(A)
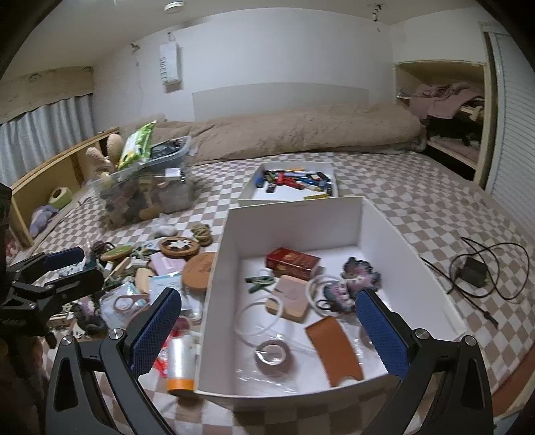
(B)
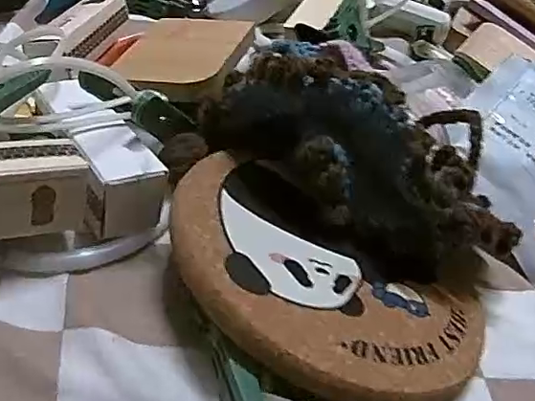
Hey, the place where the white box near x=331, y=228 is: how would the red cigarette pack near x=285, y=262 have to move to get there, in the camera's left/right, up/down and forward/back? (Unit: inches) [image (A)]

3.8 inches to the right, 2.3 inches up, 1.8 inches forward

